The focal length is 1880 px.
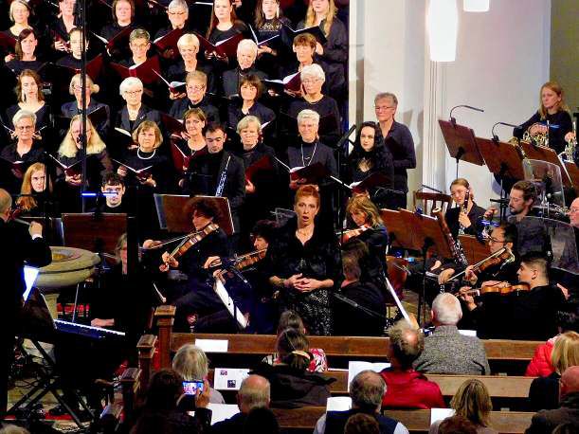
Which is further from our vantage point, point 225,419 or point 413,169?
point 413,169

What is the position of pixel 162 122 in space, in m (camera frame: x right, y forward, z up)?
(-1.22, 18.08, 0.91)

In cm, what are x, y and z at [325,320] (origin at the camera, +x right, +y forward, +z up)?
(24, 1242, -69)

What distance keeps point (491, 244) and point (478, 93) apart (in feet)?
22.2

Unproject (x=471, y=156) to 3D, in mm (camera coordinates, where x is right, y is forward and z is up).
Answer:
(1720, 17779, 569)

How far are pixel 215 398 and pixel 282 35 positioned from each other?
405 inches

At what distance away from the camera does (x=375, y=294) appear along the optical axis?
40.7 ft

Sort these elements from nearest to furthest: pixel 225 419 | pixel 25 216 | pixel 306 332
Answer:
1. pixel 225 419
2. pixel 306 332
3. pixel 25 216

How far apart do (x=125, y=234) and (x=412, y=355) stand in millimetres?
4665

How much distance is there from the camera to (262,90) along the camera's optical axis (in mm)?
18812

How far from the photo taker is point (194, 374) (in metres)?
9.13

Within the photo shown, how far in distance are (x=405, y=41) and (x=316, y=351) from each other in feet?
31.8

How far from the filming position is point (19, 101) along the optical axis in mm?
19409

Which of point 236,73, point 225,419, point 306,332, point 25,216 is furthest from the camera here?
point 236,73

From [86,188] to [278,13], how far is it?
3.24m

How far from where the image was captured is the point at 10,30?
2035 cm

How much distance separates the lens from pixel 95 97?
19807 millimetres

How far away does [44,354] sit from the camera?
36.8ft

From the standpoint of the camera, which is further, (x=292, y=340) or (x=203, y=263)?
(x=203, y=263)

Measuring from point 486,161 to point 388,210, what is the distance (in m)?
2.72

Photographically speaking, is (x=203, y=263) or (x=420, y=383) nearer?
(x=420, y=383)

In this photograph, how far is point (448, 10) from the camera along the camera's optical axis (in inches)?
707

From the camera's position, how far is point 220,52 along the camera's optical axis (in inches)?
761
